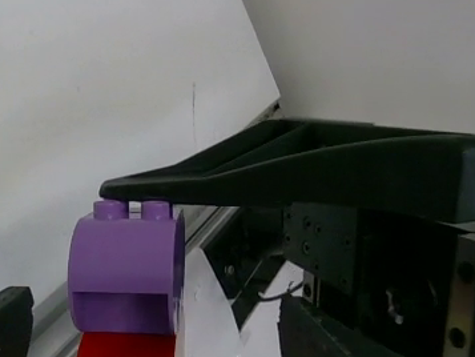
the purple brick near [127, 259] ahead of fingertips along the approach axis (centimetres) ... 1.5
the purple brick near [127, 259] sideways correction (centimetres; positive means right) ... -0.8
